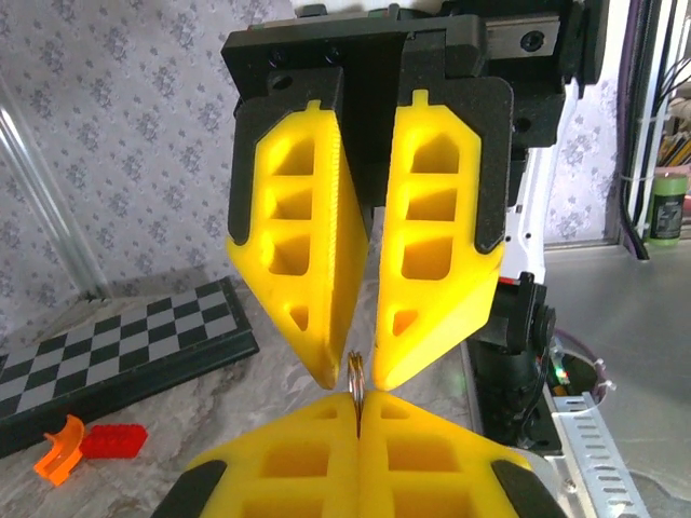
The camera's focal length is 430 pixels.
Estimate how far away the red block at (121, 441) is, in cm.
48.5
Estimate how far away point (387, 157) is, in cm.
13.9
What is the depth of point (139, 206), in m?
0.799
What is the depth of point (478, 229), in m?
0.088
